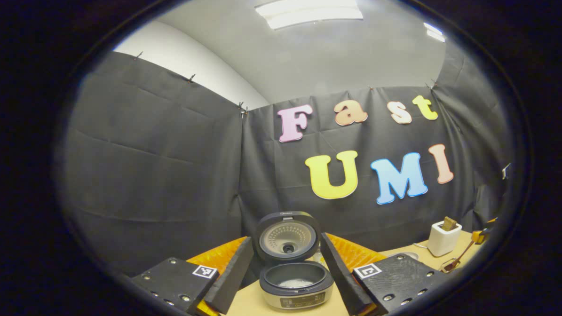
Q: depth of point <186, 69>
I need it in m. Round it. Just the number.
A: 1.13
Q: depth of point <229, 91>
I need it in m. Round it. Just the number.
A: 1.84
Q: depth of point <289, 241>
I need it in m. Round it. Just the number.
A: 0.49
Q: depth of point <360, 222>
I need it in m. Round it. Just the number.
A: 0.75
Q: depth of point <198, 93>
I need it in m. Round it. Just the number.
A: 0.97
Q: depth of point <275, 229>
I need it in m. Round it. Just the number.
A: 0.47
